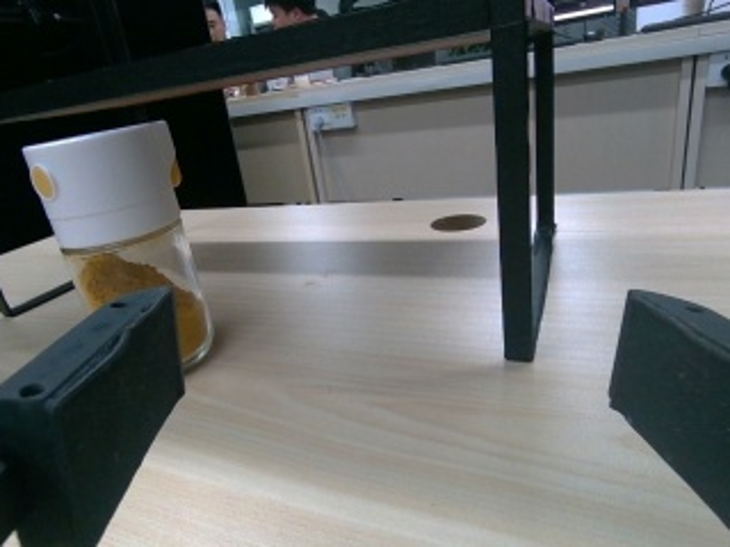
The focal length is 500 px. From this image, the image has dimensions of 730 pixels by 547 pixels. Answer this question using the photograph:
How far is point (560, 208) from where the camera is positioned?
52.5cm

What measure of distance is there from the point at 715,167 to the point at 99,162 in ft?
4.553

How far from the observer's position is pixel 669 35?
1128mm

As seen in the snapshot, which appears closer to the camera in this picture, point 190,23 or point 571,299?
point 571,299

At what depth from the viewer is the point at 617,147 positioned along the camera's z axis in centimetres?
126.7

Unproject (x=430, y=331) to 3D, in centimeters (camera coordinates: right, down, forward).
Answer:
(4.0, 3.6, 31.2)

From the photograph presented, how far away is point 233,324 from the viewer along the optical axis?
356 millimetres

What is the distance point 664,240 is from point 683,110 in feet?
3.226

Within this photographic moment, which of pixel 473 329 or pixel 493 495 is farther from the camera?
pixel 473 329

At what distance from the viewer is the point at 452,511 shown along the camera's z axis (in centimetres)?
18.3

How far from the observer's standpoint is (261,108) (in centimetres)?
159.6

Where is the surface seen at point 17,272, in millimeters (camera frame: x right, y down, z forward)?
(-393, -1, 544)

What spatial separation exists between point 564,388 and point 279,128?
4.979 ft

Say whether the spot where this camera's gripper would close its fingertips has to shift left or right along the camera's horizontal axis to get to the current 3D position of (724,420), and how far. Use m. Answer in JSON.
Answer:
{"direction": "right", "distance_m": 0.046}

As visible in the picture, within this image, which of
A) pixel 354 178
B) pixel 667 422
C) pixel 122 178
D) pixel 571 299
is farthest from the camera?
pixel 354 178

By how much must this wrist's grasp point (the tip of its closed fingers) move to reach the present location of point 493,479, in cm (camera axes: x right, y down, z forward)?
(4.5, 7.4, 8.2)

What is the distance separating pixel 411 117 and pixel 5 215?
1.093 m

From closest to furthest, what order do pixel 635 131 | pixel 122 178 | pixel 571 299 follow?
1. pixel 122 178
2. pixel 571 299
3. pixel 635 131

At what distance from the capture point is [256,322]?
35.3 centimetres

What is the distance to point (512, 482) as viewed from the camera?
193 mm

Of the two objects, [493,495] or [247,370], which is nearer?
[493,495]

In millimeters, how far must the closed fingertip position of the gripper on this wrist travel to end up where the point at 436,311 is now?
231

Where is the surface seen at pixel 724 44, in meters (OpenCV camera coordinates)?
(0.768, -0.491, 1.082)

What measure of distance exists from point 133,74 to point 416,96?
124.9 centimetres

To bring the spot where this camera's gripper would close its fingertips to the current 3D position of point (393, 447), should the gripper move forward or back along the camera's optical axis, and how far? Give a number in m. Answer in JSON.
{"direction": "forward", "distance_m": 0.106}

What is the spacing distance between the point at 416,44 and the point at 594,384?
0.589ft

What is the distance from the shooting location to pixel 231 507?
7.74 inches
